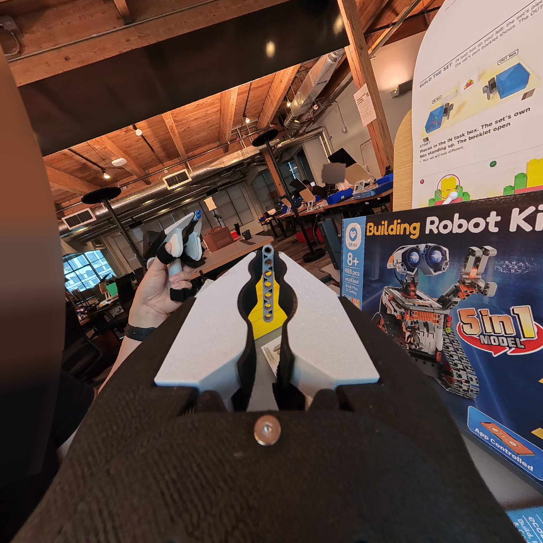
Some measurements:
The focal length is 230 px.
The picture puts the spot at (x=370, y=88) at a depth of 2.9 m.
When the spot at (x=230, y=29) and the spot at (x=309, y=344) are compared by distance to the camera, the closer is the spot at (x=309, y=344).
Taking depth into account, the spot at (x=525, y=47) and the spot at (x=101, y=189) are 3.2 m apart.
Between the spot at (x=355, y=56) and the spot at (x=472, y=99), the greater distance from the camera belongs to the spot at (x=355, y=56).
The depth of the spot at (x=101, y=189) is 2.5 m.
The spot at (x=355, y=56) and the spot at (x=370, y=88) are 0.4 m apart.
